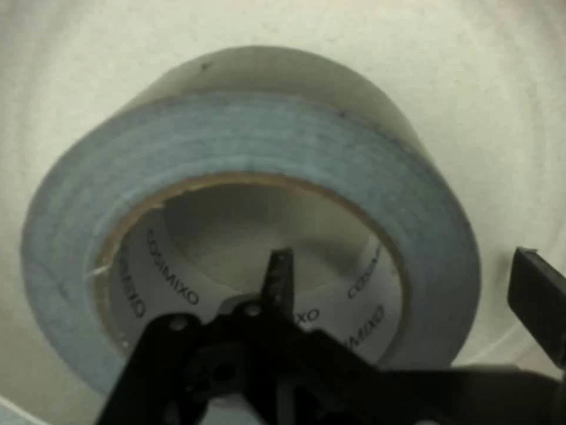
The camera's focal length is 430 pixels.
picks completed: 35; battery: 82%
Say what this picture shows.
A roll of greyish tape with a printed cardboard core sits on a round off-white surface, with black gripper parts in front of it.
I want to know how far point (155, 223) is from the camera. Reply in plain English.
The range from the camera to point (155, 223) is 163 millimeters.
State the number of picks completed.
35 picks
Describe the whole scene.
A large roll of grey-blue tape lies in a round, off-white dish or plate. The inside of its core is white with repeated dark lettering. Black gripper parts reach in from the bottom and right edges, with one reaching over the roll's open centre.
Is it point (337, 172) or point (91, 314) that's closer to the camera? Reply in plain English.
Of point (337, 172) and point (91, 314), the lower depth value goes to point (337, 172).
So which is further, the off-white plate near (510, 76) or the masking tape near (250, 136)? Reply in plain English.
Of the off-white plate near (510, 76) and the masking tape near (250, 136), the more remote from the camera is the off-white plate.
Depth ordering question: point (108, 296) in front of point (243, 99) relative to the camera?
nope
